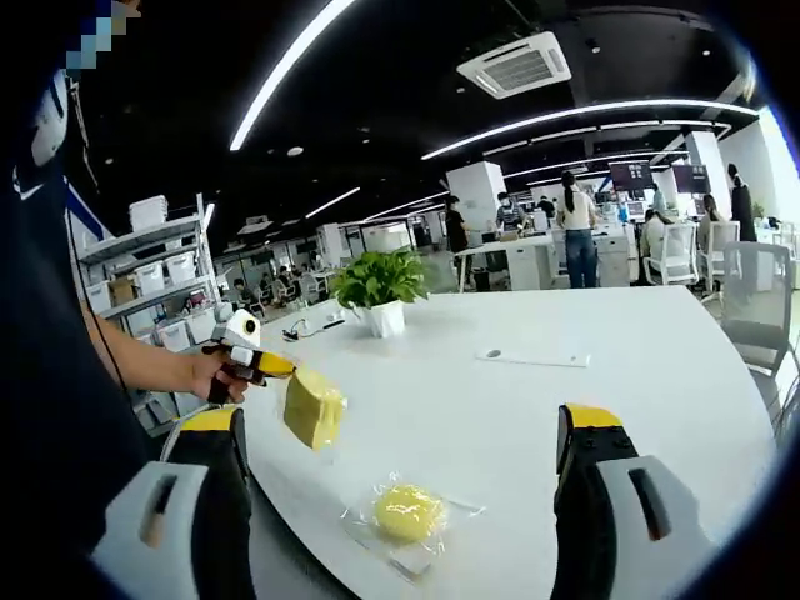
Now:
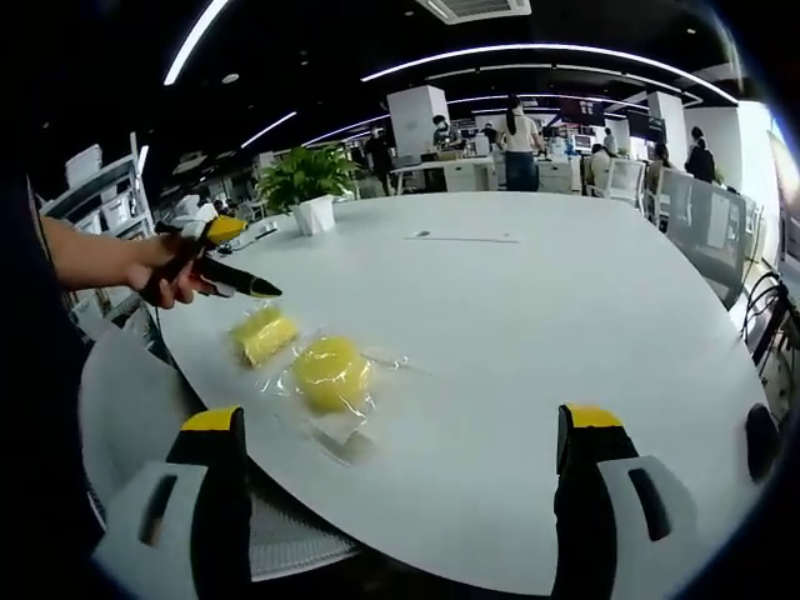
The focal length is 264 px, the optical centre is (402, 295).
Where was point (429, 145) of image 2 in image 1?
[490, 223]
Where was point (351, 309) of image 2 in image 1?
[427, 445]
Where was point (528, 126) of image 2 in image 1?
[585, 203]
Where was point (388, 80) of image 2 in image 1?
[446, 158]
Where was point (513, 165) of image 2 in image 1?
[572, 244]
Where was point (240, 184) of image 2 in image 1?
[304, 252]
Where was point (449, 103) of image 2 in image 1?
[505, 177]
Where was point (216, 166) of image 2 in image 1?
[281, 232]
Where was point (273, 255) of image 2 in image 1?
[343, 358]
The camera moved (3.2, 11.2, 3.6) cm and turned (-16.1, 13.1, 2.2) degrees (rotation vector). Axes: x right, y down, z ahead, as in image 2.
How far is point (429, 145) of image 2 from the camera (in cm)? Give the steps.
Same point in image 1: (490, 223)
Lens distortion: too large to triangulate
Depth by eye ≈ 481.0 cm
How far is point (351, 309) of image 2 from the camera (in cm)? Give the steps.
Same point in image 1: (427, 445)
Lens distortion: too large to triangulate
Depth by eye ≈ 40.9 cm
